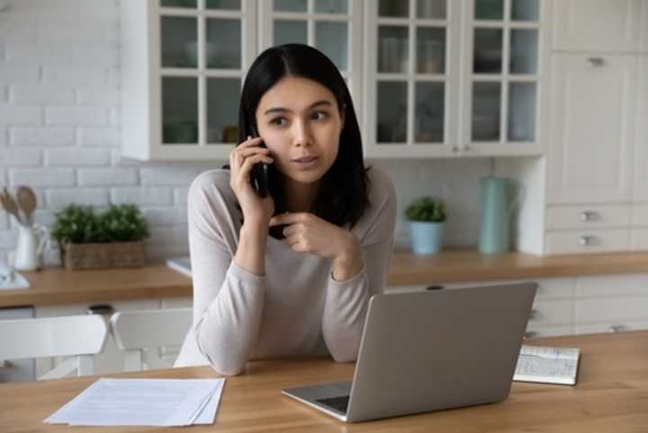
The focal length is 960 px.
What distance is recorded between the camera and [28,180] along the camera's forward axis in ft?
11.6

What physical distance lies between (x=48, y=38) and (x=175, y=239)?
90 centimetres

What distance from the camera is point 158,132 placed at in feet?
11.1

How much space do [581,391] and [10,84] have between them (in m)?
2.49

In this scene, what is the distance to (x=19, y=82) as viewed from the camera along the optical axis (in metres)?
3.50

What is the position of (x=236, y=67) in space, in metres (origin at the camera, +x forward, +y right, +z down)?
(3.48, -0.32, -0.54)

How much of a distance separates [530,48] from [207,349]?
2.45 metres

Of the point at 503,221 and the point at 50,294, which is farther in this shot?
the point at 503,221

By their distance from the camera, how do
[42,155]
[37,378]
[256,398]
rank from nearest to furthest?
[256,398], [37,378], [42,155]

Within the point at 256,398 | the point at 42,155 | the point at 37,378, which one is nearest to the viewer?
the point at 256,398

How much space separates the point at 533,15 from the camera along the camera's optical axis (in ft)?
12.7

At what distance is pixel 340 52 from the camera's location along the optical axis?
12.0ft

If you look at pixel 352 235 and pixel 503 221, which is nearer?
pixel 352 235

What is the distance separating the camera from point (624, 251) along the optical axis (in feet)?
13.4

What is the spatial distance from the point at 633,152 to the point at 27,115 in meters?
2.47

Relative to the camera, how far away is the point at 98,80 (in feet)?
11.9

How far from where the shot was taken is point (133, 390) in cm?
173

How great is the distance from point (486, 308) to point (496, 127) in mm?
2349

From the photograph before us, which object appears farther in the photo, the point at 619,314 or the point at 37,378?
the point at 619,314

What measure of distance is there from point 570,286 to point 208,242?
2174 millimetres

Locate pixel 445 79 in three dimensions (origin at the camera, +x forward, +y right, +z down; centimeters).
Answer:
(378, 48, -54)

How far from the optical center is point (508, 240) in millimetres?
4086

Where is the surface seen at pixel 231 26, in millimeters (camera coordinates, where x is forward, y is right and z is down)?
(3449, -333, -685)
